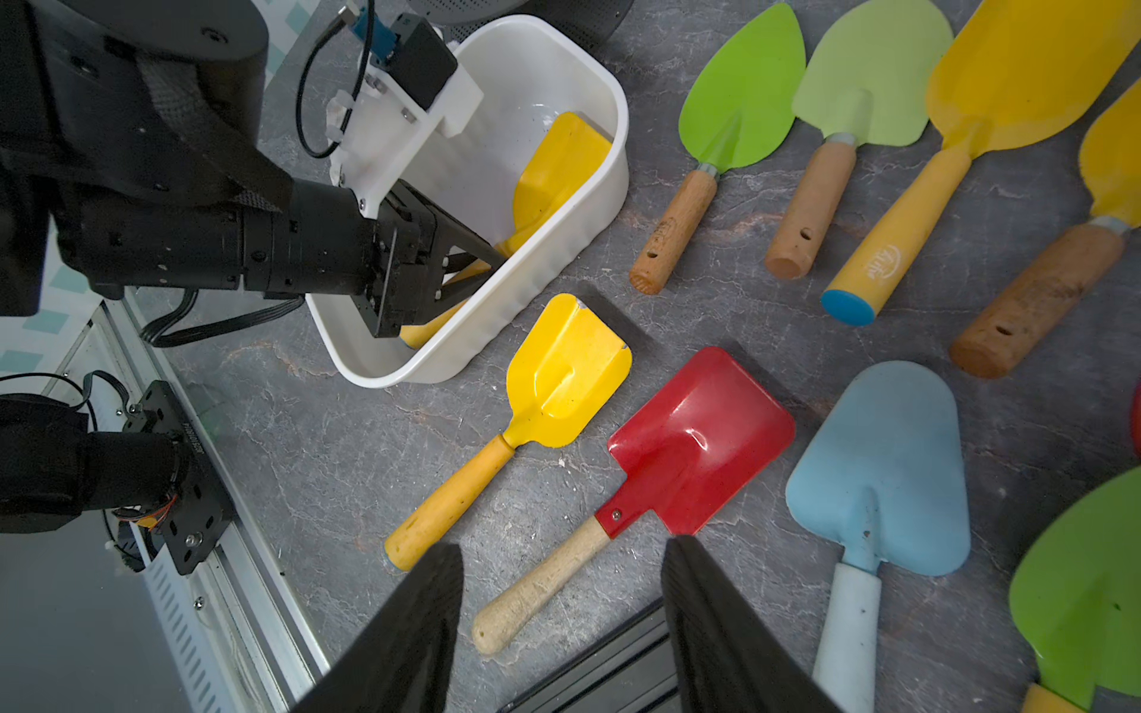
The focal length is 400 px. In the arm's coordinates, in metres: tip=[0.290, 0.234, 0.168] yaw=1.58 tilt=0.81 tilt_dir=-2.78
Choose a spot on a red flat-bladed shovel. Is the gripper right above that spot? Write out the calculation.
Red flat-bladed shovel: pixel (697, 437)
Going straight down, the gripper lands at: (652, 512)
Offset right in the image ≈ 0.029 m
Offset up in the image ≈ 0.040 m
Image right, in the arm's axes = (cos(yaw), sin(yaw)) = (cos(1.58), sin(1.58)) = (-0.009, 1.000)
Image up, in the arm's axes = (-sin(yaw), cos(yaw)) = (-1.000, -0.009)
Move = offset right · image right + offset up · image up = 0.029 · (-0.009, 1.000) + 0.040 · (-1.000, -0.009) = (-0.040, 0.029) m
New position = tip + move = (0.290, 0.234) + (-0.040, 0.029) = (0.250, 0.263) m
Length of the move = √((-0.040)² + 0.029²) = 0.049 m
Lined up (within 0.02 m)? 0.049 ≥ 0.02, so no
